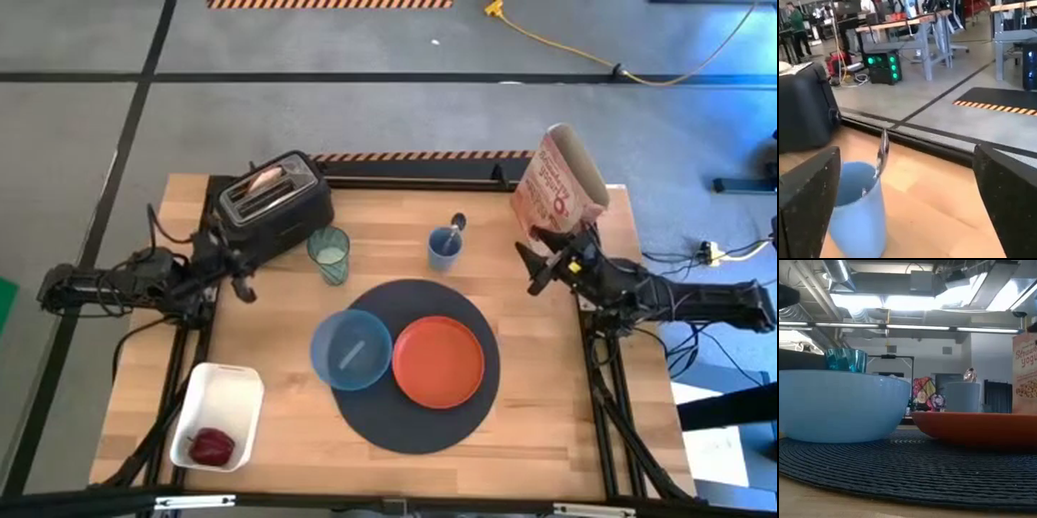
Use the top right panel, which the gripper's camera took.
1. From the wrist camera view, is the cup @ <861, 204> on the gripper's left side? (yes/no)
Yes.
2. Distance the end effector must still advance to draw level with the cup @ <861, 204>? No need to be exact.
10 centimetres forward.
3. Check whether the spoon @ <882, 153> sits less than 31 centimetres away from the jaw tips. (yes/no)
Yes.
